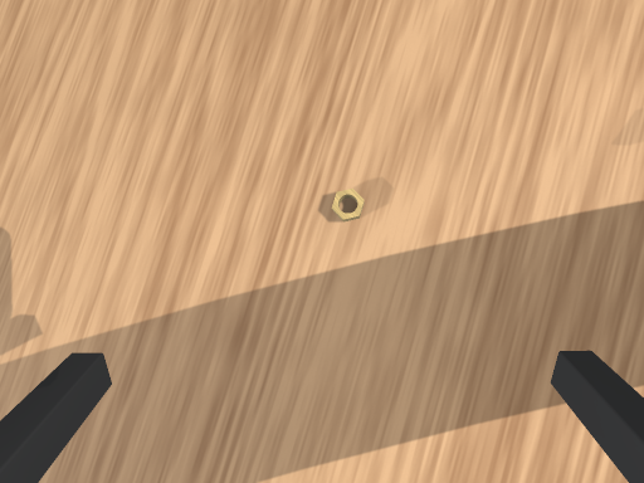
how far is the nut @ (346, 195) from pixel (584, 303) in real life
Answer in m.
=> 0.110
Camera distance of pixel (297, 96) (m)?
=> 0.178
How far does the nut @ (346, 195) lie from the point of view of this shot (m)?
=> 0.165
Tell me how far into the scene pixel (584, 303) sits, measured from the camera. Answer in m.
=> 0.153
Estimate, in the real 3D scene, the distance from pixel (473, 48) to pixel (145, 57). Answer in m.
=> 0.163
Depth estimate for pixel (395, 127), please. Answer in m.
=> 0.171
What depth does the camera see pixel (249, 199) at (m)?
=> 0.175
